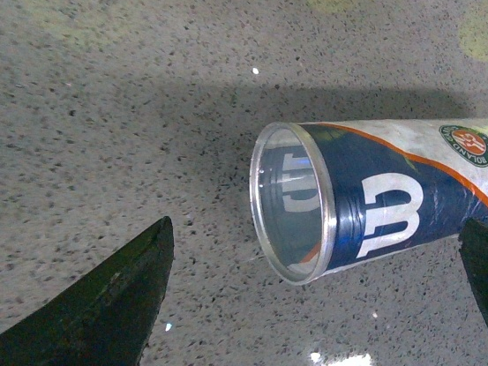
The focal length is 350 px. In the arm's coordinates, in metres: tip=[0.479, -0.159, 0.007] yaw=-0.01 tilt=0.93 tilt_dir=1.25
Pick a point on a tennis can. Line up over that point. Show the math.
Tennis can: at (348, 194)
Spot straight below the gripper: (228, 255)
Error right in the image ≈ 0.026 m
Error up in the image ≈ 0.019 m
Image right, in the arm's axes = (cos(yaw), sin(yaw)) = (cos(-0.01), sin(-0.01)) = (1.000, -0.010)
Image up, in the arm's axes = (-sin(yaw), cos(yaw)) = (0.010, 1.000)
Move = error right × image right + error up × image up = 0.026 × (1.000, -0.010) + 0.019 × (0.010, 1.000) = (0.026, 0.019) m
Target = tip + move = (0.479, -0.159) + (0.026, 0.019) = (0.505, -0.140) m
Distance to move = √(0.026² + 0.019²) = 0.032 m
Already lined up (within 0.02 m)? 0.032 ≥ 0.02, so no
